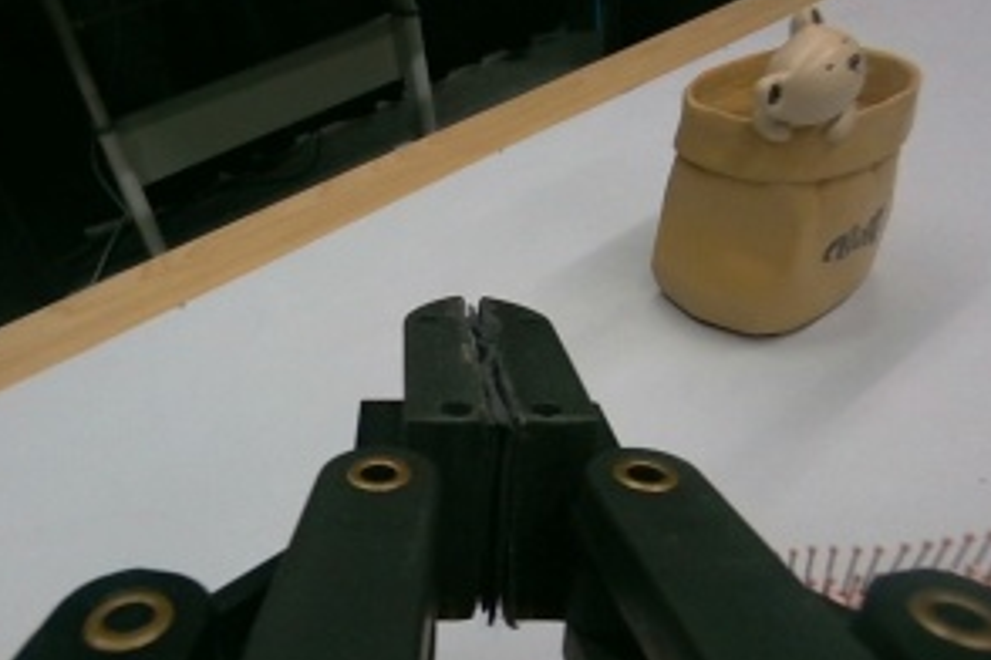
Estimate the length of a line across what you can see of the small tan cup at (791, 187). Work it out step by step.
Actual span ~ 7.4 cm
Endpoints: (674, 161), (888, 209)
Span in pixels = sqrt((888 - 674)**2 + (209 - 161)**2) = 219 px
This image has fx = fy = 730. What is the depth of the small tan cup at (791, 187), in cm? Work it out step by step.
Distance from the camera = focal length * actual span / span in pixels = 730 * 7.4 / 219 = 24.7 cm
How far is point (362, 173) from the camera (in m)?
0.477
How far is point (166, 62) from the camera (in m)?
1.551
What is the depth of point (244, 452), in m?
0.264
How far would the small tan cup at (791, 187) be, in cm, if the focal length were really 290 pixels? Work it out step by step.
Distance from the camera = focal length * actual span / span in pixels = 290 * 7.4 / 219 = 9.8 cm
